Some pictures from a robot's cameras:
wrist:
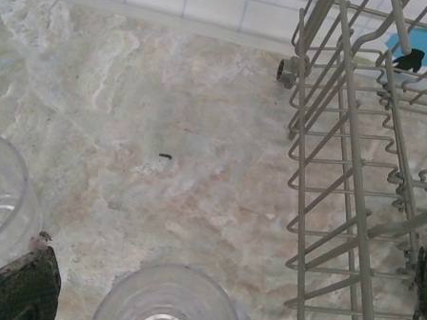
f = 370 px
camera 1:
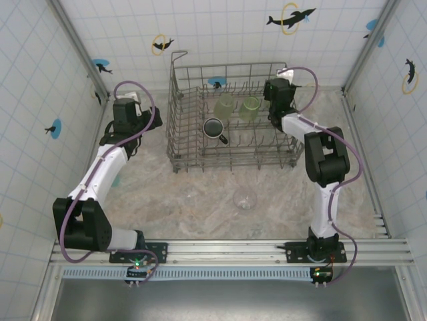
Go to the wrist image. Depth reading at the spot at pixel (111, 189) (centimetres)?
approx. 33.7 cm
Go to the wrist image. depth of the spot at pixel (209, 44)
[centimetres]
approx. 43.6 cm
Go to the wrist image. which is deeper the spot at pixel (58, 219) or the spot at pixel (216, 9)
the spot at pixel (216, 9)
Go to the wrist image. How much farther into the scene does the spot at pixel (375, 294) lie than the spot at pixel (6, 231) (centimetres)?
approx. 9.8 cm
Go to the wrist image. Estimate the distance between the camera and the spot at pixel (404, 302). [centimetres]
approx. 32.9 cm
